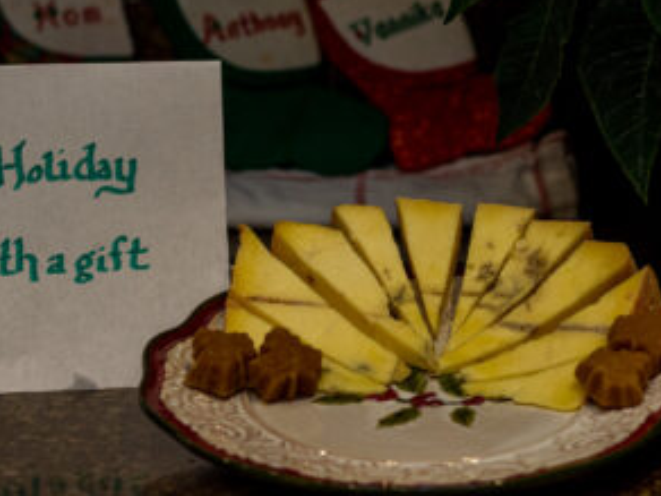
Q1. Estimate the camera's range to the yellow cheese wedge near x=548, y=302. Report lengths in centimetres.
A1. 89.7

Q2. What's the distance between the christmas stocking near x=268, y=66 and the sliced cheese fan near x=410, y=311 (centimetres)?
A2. 44.4

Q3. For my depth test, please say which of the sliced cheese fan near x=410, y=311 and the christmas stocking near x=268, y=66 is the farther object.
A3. christmas stocking

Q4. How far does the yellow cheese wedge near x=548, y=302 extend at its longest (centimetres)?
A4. 8.7

